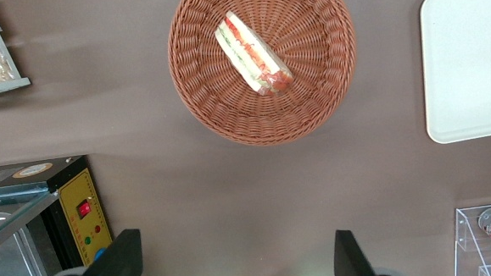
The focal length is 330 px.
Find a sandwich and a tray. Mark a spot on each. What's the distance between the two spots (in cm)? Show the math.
Sandwich: at (253, 56), depth ~ 46.7 cm
Tray: at (483, 58), depth ~ 55.7 cm
Offset across the image ~ 39.0 cm
Depth offset = 55.7 - 46.7 = 9.0 cm
Distance = sqrt(offset across the image**2 + depth offset**2) = sqrt(39.0**2 + 9.0**2) = 40.0 cm
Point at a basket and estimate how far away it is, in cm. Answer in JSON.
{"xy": [305, 15], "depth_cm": 53.2}
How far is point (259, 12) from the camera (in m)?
0.532
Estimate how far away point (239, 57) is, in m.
0.481
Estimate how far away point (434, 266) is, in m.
0.687
